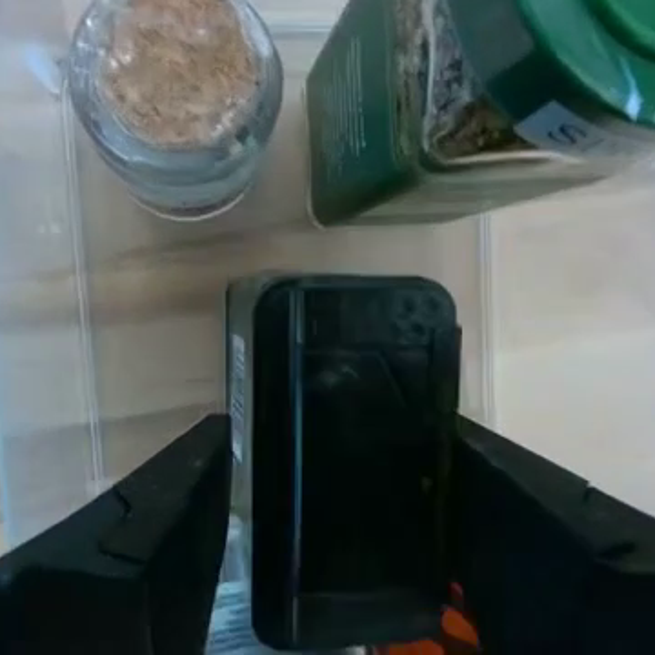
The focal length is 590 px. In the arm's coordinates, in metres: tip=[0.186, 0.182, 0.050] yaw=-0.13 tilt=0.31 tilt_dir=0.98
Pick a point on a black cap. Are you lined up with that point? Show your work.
Black cap: at (292, 364)
Going straight down, the gripper lands at: (332, 436)
Gap right in the picture ≈ -0.011 m
Gap up in the picture ≈ 0.017 m
Picture right, in the arm's axes = (cos(yaw), sin(yaw)) = (cos(-0.13), sin(-0.13)) = (0.992, -0.130)
Picture up, in the arm's axes = (-sin(yaw), cos(yaw)) = (0.130, 0.992)
Move = gap right × picture right + gap up × picture up = -0.011 × (0.992, -0.130) + 0.017 × (0.130, 0.992) = (-0.009, 0.018) m
Goal = tip + move = (0.186, 0.182) + (-0.009, 0.018) = (0.177, 0.200) m
Distance to move = √((-0.009)² + 0.018²) = 0.02012 m
Lined up (within 0.02 m)? 0.02012 ≥ 0.02, so no
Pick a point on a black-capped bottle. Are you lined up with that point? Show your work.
Black-capped bottle: at (350, 453)
Going straight down, the gripper lands at: (332, 436)
Gap right in the picture ≈ -0.002 m
Gap up in the picture ≈ 0.003 m
Picture right, in the arm's axes = (cos(yaw), sin(yaw)) = (cos(-0.13), sin(-0.13)) = (0.992, -0.130)
Picture up, in the arm's axes = (-sin(yaw), cos(yaw)) = (0.130, 0.992)
Move = gap right × picture right + gap up × picture up = -0.002 × (0.992, -0.130) + 0.003 × (0.130, 0.992) = (-0.002, 0.003) m
Goal = tip + move = (0.186, 0.182) + (-0.002, 0.003) = (0.184, 0.185) m
Distance to move = √((-0.002)² + 0.003²) = 0.004 m
Lined up (within 0.02 m)? 0.004 < 0.02, so yes
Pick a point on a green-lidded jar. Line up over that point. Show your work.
Green-lidded jar: at (510, 91)
Going straight down, the gripper lands at: (332, 436)
Gap right in the picture ≈ 0.013 m
Gap up in the picture ≈ 0.050 m
Picture right, in the arm's axes = (cos(yaw), sin(yaw)) = (cos(-0.13), sin(-0.13)) = (0.992, -0.130)
Picture up, in the arm's axes = (-sin(yaw), cos(yaw)) = (0.130, 0.992)
Move = gap right × picture right + gap up × picture up = 0.013 × (0.992, -0.130) + 0.050 × (0.130, 0.992) = (0.019, 0.048) m
Goal = tip + move = (0.186, 0.182) + (0.019, 0.048) = (0.205, 0.230) m
Distance to move = √(0.019² + 0.048²) = 0.052 m
Lined up to begin with (within 0.02 m)? 0.052 ≥ 0.02, so no
